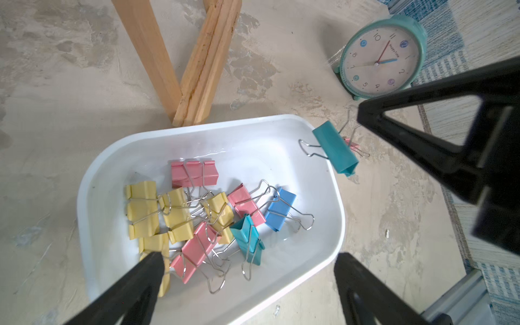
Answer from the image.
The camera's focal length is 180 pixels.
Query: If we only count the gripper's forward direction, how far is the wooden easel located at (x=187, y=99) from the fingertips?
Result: Something like 0.127 m.
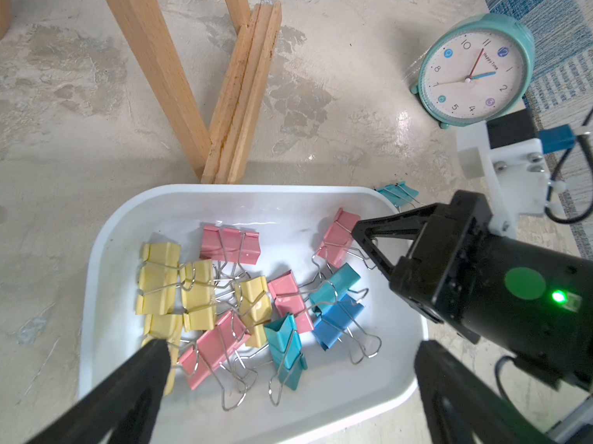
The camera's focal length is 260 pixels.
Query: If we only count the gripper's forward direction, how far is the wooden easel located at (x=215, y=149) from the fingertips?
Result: Something like 0.144 m.
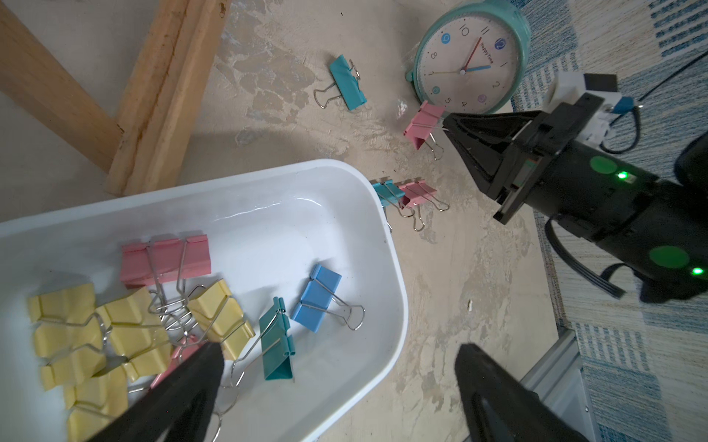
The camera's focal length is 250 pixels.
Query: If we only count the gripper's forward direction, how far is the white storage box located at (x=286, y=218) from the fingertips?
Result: Something like 0.139 m.
